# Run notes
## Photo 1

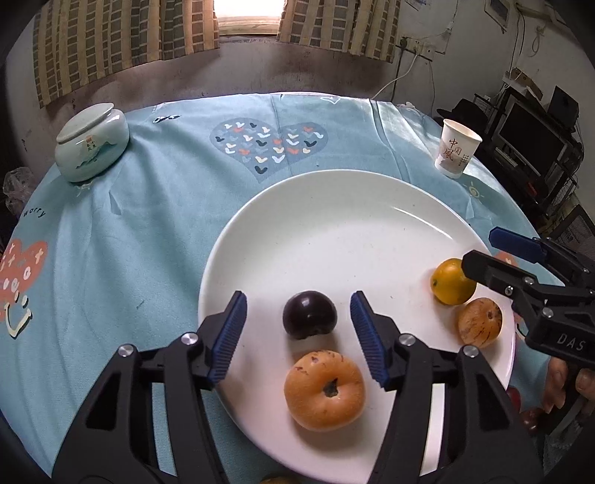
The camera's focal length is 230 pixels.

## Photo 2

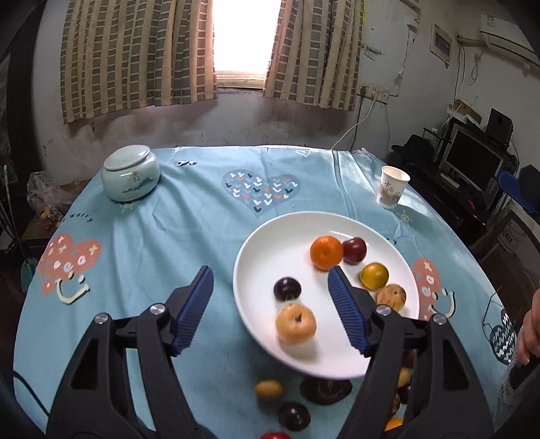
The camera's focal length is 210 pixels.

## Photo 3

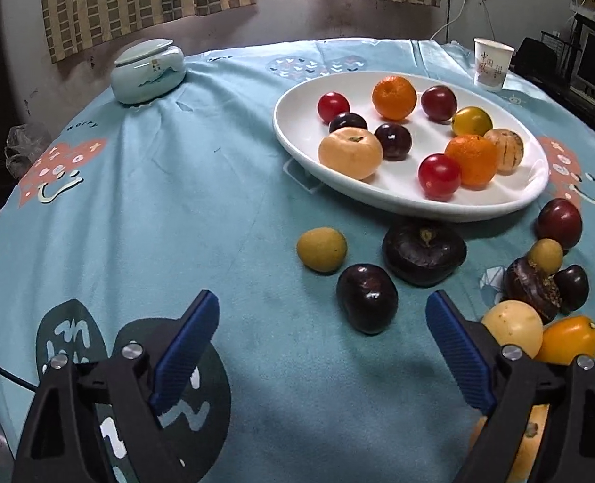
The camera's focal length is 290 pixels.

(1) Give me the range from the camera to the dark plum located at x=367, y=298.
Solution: 129 mm
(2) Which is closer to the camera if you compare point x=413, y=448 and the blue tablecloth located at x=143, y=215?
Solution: Point x=413, y=448
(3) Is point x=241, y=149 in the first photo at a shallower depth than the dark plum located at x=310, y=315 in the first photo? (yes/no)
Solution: No
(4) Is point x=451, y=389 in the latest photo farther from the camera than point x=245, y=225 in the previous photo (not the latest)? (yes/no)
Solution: No
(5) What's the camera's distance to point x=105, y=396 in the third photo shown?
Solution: 62 mm
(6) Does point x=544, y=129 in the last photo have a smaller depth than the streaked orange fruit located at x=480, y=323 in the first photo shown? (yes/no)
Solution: No
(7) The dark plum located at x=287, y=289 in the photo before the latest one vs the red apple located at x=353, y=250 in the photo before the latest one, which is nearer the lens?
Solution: The dark plum
